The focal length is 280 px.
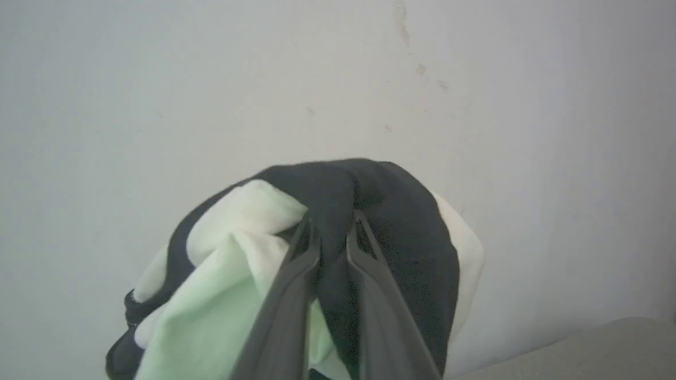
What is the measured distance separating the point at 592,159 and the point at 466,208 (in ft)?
0.931

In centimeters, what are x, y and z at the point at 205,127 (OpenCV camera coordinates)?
(-17.8, -8.4, 38.3)

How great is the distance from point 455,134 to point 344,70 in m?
0.206

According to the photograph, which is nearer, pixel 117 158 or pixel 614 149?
pixel 117 158

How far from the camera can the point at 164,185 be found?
0.390 meters

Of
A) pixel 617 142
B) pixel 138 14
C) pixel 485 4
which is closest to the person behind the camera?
pixel 138 14

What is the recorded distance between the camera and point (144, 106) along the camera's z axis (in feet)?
1.188

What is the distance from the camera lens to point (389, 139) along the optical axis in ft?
1.438

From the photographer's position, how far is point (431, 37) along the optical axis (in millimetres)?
411

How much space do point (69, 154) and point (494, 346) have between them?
2.654ft

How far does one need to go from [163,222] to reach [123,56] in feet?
0.723

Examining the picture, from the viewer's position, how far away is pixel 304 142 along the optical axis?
41.4cm

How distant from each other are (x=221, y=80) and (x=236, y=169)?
121 millimetres

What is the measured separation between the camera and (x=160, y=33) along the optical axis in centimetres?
34.4

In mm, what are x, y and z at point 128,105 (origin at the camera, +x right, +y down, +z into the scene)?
(-267, -108, 358)

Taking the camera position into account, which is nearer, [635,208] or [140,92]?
[140,92]

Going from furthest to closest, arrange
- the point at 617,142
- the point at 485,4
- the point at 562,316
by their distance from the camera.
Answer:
the point at 562,316 > the point at 617,142 > the point at 485,4

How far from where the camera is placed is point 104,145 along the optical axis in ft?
1.192

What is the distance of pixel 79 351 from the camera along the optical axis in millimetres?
428

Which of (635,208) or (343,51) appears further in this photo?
(635,208)

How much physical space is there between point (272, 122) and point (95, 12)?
0.238 m

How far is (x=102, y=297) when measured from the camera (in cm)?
41.3

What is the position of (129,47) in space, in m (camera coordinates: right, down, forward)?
(-0.258, -0.176, 0.340)
